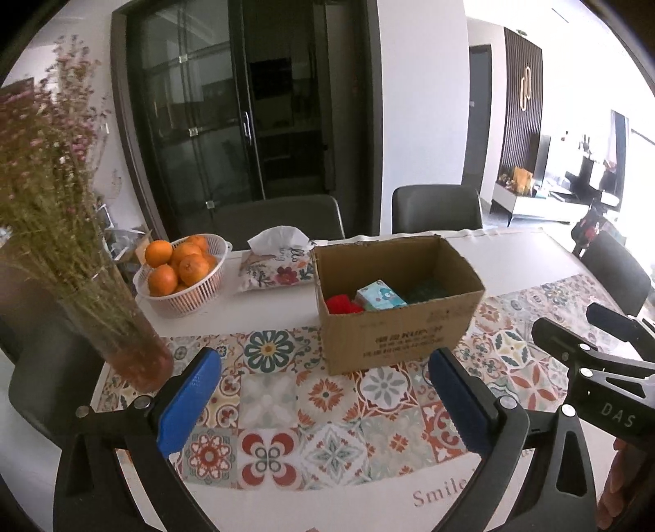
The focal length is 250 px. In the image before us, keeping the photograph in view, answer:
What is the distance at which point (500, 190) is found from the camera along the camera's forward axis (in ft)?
7.085

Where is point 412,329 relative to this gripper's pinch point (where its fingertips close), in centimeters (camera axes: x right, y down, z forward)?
(11.9, 3.5, 19.4)

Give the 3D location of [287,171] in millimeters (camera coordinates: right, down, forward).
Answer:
(-262, -757, 1663)

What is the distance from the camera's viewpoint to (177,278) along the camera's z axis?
0.467 m

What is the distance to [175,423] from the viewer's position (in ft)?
0.218

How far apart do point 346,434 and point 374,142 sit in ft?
4.593

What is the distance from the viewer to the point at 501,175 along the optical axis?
2115 mm

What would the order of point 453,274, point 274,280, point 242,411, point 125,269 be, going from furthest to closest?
point 125,269 > point 274,280 > point 453,274 > point 242,411

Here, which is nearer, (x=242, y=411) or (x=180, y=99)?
(x=242, y=411)

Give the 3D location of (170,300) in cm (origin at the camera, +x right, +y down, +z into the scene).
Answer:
(-32.5, 4.6, 45.8)

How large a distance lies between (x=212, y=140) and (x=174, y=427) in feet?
5.222

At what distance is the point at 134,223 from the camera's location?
4.411 ft

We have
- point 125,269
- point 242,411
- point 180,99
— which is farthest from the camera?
point 125,269

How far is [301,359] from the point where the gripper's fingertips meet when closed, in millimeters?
303

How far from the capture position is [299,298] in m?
0.527

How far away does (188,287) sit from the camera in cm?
47.5

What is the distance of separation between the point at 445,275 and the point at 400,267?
84 mm

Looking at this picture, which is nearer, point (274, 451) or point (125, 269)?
point (274, 451)

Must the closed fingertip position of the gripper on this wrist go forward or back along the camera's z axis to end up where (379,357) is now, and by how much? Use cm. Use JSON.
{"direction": "forward", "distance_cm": 23.2}

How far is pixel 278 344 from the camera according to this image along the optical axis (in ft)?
1.441

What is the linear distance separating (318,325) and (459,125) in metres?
1.535

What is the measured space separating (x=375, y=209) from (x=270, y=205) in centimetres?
101.0

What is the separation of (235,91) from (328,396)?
4.950ft

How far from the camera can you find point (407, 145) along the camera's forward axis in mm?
1280

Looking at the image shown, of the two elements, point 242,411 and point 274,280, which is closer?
point 242,411

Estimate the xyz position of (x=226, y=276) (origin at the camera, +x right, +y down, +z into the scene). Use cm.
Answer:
(-24.6, -0.4, 60.0)

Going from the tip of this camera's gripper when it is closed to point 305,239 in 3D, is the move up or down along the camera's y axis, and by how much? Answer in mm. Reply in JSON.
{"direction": "up", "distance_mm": 116}
